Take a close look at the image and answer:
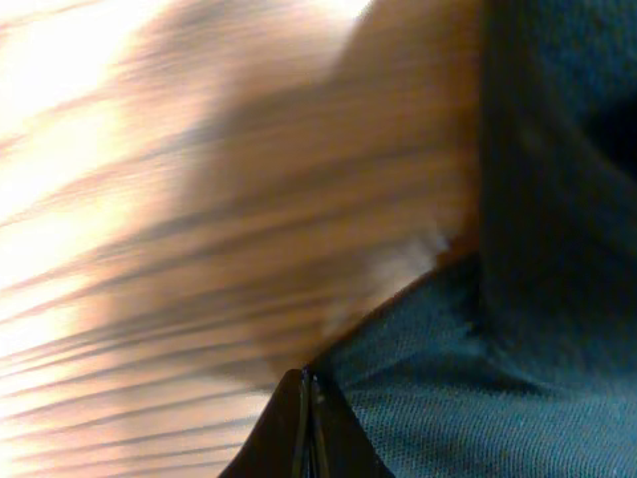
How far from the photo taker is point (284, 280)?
3.61 inches

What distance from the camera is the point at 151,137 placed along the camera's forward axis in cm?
8.5

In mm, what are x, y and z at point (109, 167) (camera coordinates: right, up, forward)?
(-43, 15, 87)

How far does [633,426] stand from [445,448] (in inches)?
1.62

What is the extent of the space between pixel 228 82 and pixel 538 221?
64mm

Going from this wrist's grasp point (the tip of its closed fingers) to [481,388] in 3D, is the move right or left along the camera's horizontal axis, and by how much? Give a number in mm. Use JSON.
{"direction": "right", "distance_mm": 38}

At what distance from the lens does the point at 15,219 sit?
0.302 ft

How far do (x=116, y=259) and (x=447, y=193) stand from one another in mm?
71

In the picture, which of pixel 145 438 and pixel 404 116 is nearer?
pixel 404 116

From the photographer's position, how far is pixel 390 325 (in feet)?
0.302

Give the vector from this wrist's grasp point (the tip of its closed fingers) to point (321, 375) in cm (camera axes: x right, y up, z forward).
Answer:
(0.3, 0.6, -0.6)

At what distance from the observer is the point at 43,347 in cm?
10.1

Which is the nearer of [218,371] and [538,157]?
[538,157]

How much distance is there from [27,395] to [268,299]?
0.224ft

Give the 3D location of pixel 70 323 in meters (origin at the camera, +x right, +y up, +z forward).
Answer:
(-0.058, -0.020, 0.098)

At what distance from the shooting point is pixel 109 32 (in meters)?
0.080

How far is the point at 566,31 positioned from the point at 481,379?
0.069 meters

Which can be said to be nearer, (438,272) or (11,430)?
(438,272)

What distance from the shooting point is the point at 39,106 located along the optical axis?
8.5cm

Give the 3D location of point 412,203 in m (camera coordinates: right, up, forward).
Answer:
(0.018, 0.007, 0.085)

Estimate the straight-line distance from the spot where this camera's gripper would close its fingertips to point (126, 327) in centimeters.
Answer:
4.4

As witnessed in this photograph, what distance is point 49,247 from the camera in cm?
9.3

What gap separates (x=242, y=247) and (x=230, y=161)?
18 mm

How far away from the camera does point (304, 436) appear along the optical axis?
0.069 metres
